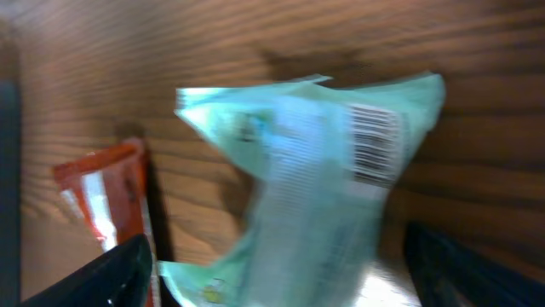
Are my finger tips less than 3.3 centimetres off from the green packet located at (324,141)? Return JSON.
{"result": false}
